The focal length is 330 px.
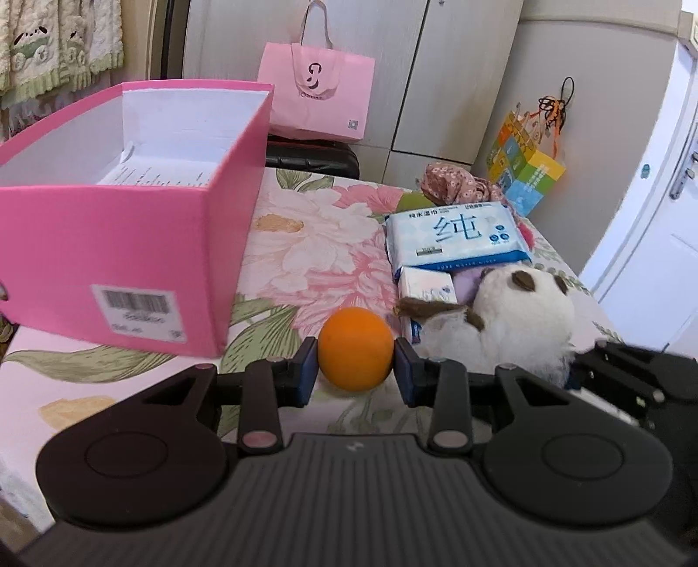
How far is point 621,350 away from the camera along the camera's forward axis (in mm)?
141

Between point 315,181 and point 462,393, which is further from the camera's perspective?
point 315,181

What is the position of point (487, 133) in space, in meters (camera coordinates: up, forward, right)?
(0.492, 1.032, 0.485)

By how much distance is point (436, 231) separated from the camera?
27.9cm

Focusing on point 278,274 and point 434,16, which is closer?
point 278,274

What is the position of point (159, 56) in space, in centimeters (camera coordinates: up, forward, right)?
(72.7, 78.3, -66.0)

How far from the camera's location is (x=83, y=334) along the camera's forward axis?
0.145 meters

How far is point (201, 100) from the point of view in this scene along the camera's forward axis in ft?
0.998

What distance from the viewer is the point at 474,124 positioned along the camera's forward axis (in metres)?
1.012

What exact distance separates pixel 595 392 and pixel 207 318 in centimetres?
21.5

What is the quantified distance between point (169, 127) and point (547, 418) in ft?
1.382

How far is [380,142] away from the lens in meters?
1.006

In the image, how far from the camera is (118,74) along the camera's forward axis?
0.725 m

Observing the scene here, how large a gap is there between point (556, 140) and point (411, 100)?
0.471 meters

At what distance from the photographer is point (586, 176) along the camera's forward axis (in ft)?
2.002

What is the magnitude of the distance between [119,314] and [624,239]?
2.878ft

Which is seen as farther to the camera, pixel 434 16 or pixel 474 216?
pixel 434 16

